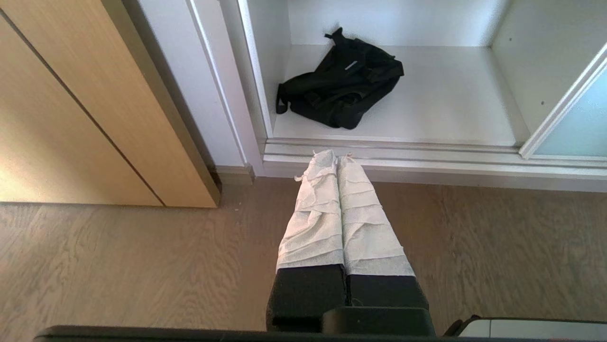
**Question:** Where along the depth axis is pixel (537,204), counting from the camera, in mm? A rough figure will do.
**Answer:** From the look of it, pixel (537,204) is 852 millimetres from the camera.

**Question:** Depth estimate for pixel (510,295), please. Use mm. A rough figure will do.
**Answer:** Pixel (510,295) has a depth from the camera of 723 millimetres.

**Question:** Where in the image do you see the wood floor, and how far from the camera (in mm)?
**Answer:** (142,266), 804 millimetres

